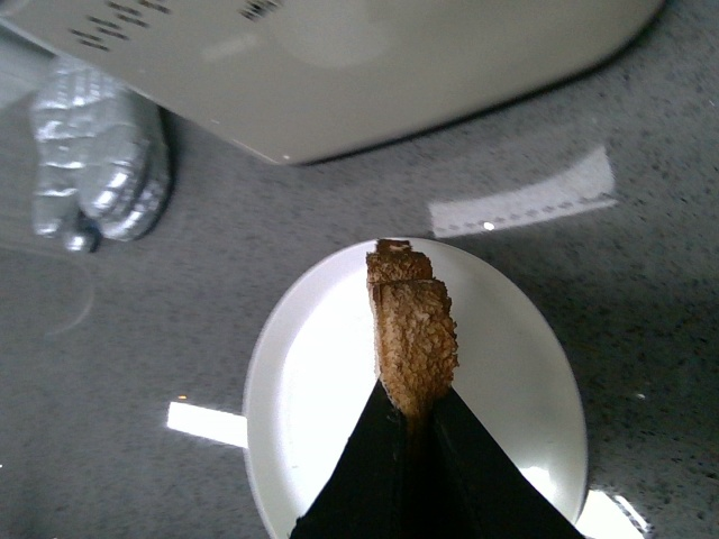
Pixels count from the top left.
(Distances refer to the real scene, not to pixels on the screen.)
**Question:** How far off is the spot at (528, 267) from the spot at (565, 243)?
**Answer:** 2.0 cm.

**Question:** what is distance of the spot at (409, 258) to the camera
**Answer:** 10.0 cm.

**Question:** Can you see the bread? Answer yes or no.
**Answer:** Yes.

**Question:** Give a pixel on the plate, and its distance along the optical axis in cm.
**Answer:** (315, 382), 26.3 cm

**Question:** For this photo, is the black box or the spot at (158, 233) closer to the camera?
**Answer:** This photo doesn't show any black box.

